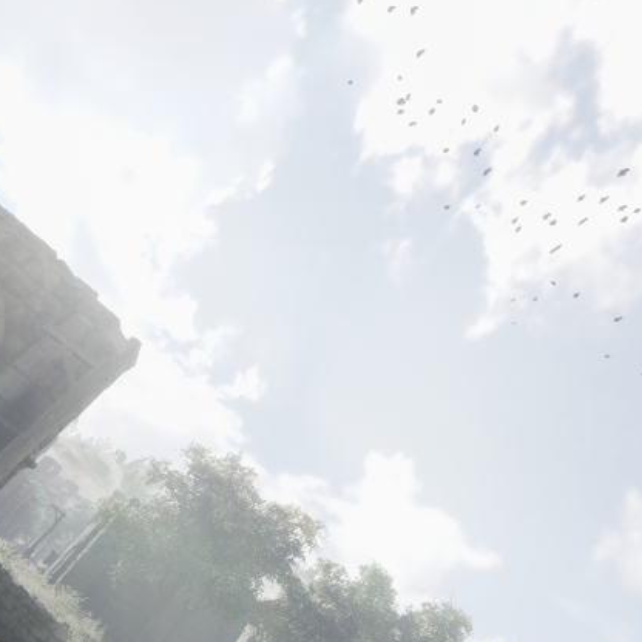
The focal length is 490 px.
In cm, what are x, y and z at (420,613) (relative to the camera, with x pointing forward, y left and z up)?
(1540, -330, -982)

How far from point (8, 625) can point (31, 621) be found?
39 centimetres

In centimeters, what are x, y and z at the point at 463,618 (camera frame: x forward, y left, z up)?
(1616, -497, -1044)

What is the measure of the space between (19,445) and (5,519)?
73360mm

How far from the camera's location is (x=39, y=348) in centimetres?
1062

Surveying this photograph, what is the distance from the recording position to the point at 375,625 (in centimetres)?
1517

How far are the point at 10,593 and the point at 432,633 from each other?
40.3 ft

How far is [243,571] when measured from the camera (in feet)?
60.0

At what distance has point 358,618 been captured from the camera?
15.6m

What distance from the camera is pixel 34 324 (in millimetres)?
11044

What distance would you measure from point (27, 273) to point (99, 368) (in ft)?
12.9

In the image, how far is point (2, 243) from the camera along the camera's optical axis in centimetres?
1160

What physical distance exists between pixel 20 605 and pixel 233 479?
32.0 feet

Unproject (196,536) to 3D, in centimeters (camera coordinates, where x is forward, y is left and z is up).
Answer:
(1841, 496, -864)

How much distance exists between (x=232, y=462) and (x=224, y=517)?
4283 millimetres

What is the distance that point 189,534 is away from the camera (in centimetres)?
1855

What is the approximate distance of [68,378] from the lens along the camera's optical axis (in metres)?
9.06

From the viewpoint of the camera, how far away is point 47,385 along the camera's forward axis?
34.6ft
